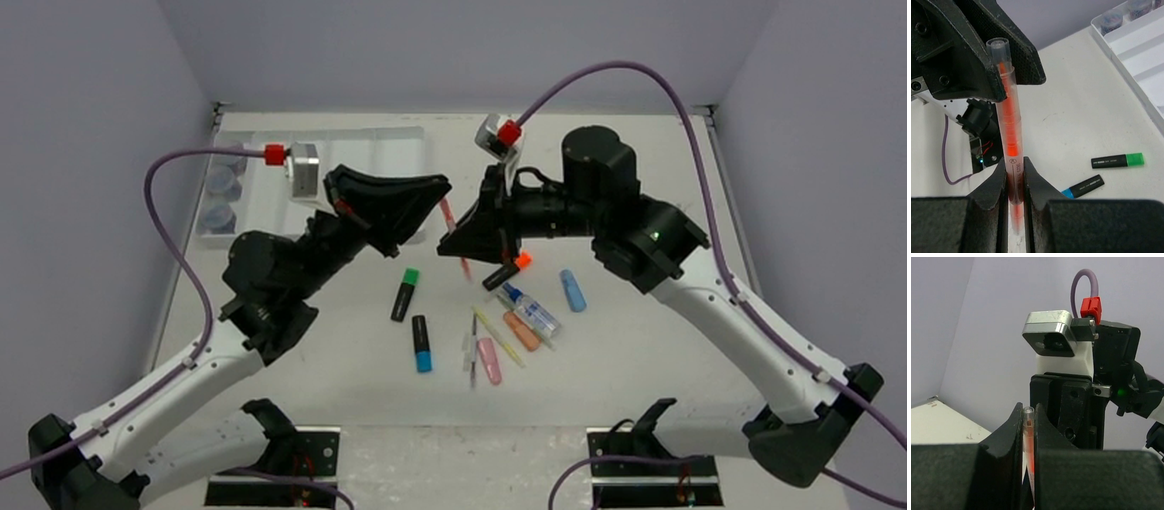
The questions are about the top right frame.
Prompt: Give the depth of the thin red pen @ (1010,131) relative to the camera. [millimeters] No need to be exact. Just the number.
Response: 100

